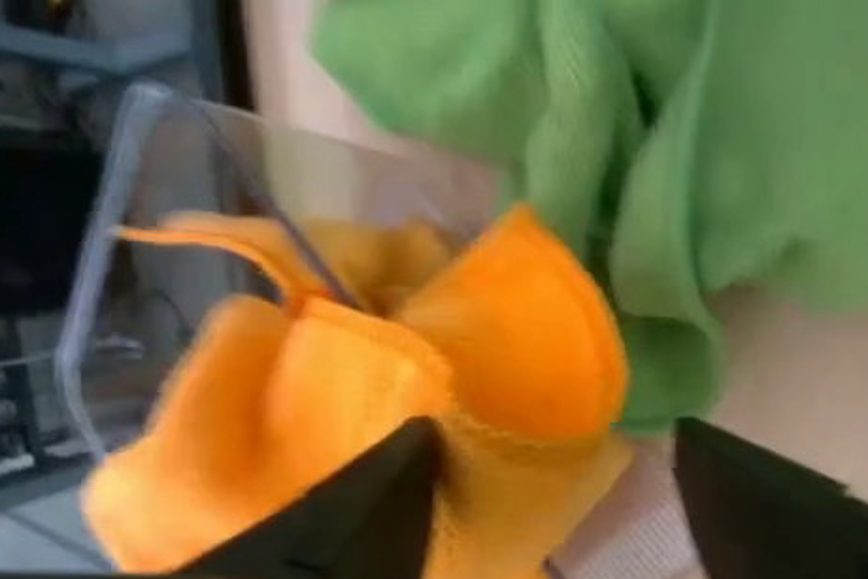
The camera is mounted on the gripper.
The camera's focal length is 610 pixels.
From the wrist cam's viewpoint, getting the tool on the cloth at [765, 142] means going up.
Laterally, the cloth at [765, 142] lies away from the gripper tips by 1.8 in right.
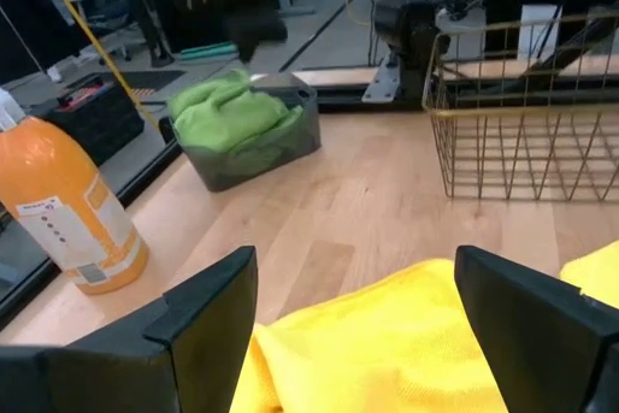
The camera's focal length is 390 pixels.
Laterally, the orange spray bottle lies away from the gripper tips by 10.0 in left.
